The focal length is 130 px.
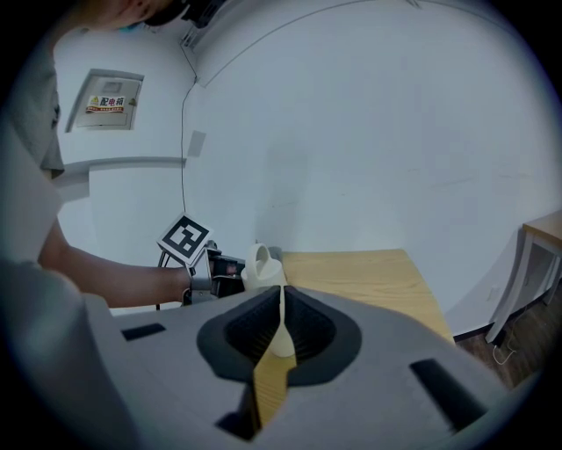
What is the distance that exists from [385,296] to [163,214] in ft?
3.76

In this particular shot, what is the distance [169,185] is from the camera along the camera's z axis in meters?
0.73

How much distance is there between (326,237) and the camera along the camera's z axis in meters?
0.56

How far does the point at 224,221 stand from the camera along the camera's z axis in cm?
85.2

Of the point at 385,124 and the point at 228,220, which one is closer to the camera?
the point at 385,124

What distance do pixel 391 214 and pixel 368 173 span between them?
0.18 metres

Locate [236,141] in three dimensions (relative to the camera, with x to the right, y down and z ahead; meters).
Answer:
(-0.268, -0.468, 0.671)

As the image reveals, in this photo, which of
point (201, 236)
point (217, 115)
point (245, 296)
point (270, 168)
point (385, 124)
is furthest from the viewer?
point (217, 115)

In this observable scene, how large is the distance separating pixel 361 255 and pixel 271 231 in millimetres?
437

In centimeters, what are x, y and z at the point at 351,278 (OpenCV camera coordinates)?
(20.7, 16.9, 35.5)

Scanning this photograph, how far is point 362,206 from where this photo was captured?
18.39 inches

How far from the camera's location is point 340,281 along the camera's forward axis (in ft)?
1.16

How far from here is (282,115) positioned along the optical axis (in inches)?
20.51

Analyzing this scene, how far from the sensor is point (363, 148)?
1.358ft

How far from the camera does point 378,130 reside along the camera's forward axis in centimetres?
36.8

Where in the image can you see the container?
(259, 263)

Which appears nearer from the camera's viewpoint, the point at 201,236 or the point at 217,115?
the point at 201,236

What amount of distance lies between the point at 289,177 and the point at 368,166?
330 mm
